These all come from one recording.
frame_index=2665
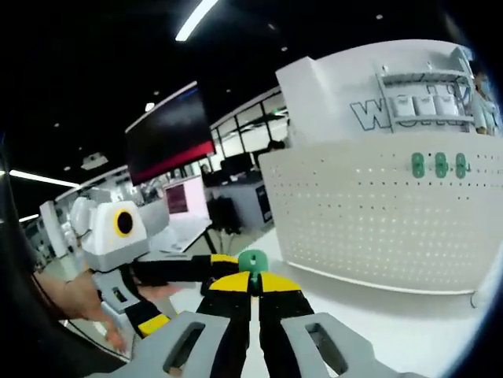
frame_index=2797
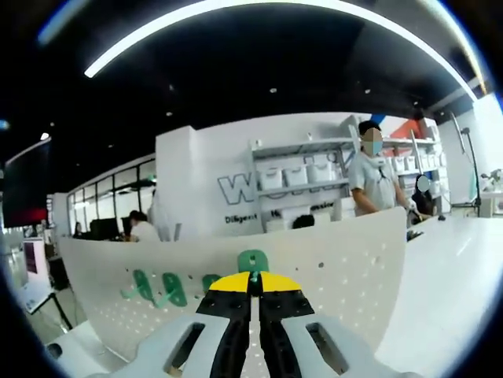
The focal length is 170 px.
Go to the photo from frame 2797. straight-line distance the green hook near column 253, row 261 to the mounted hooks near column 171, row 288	107 mm
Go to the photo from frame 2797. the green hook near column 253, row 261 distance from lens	127 mm
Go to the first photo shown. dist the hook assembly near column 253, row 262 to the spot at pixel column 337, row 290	378 mm
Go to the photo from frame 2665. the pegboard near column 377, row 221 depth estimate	273 mm
